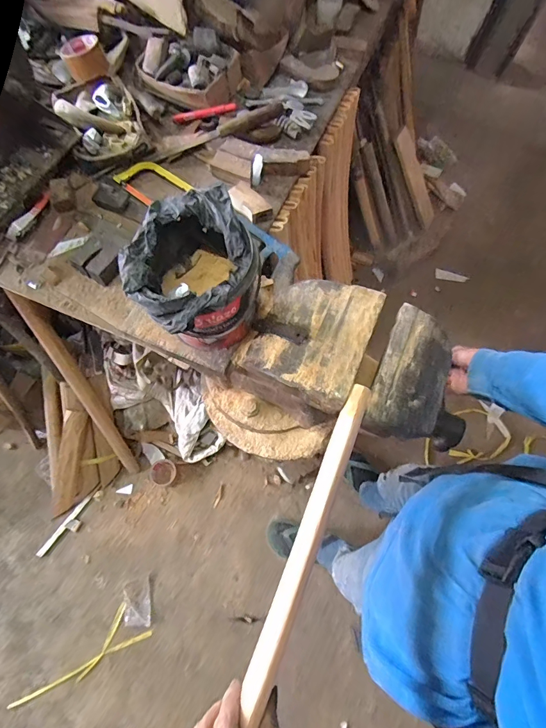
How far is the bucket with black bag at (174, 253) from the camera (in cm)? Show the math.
Opposite edges: (198, 189), (198, 348)
Physical size ≈ 17.9 cm
Size in the image = 348 - 189 = 159 px
Focal length ≈ 380 px
Distance = focal length × physical size / size in the image = 380 × 17.9 / 159 = 42.8 cm
